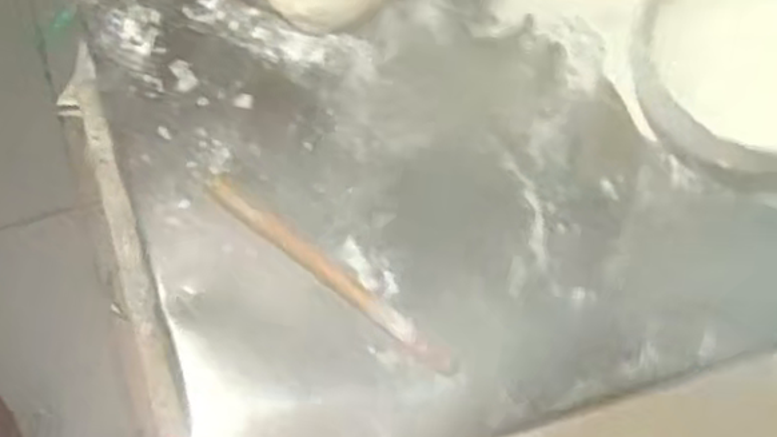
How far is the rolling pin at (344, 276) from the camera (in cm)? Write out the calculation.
Endpoints: (213, 182), (450, 369)
Real size ≈ 22.2 cm
Size in the image = √((450 − 213)² + (369 − 182)²) = 302 px
Focal length ≈ 940 px
Distance = focal length × real size / size in the image = 940 × 22.2 / 302 = 69.1 cm
